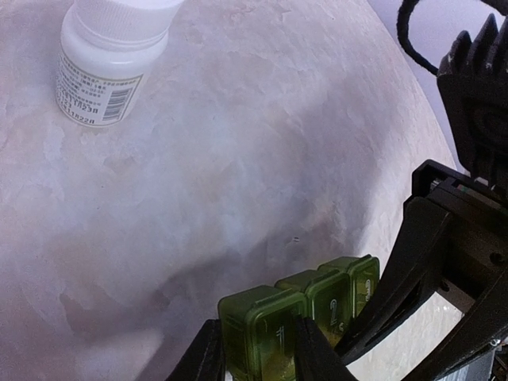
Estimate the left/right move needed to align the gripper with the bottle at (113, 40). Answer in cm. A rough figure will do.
Roughly 4 cm left.

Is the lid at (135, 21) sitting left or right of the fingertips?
The lid at (135, 21)? left.

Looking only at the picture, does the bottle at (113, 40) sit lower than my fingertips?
No.

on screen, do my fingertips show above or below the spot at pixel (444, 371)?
In the photo, the fingertips are above the spot at pixel (444, 371).

